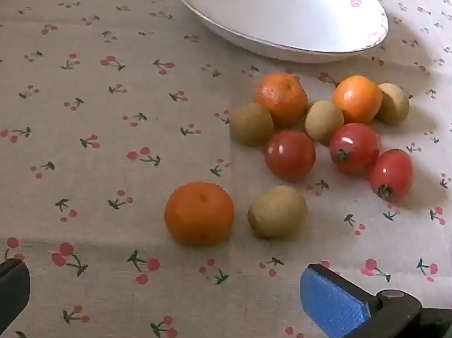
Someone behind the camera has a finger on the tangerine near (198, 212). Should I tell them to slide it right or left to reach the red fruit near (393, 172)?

Right.

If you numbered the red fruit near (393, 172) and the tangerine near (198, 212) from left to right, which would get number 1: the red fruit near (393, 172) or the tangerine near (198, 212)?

The tangerine.

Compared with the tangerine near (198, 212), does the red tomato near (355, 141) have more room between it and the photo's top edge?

No.

